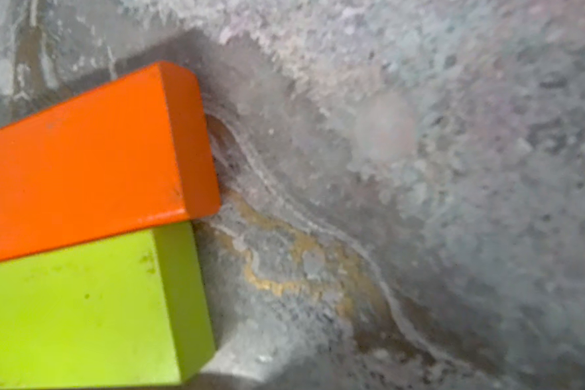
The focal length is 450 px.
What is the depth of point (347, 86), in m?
0.085
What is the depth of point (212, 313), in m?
0.100
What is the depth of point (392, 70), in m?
0.081
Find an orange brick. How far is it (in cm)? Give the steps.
Position in the image: (99, 168)
Opposite edges: (76, 98), (106, 236)
Apparent size = sqrt((106 - 76)^2 + (236 - 98)^2) = 141 px
True size: about 2.7 cm
Depth = focal length * true size / apparent size = 450 * 2.7 / 141 = 8.6 cm
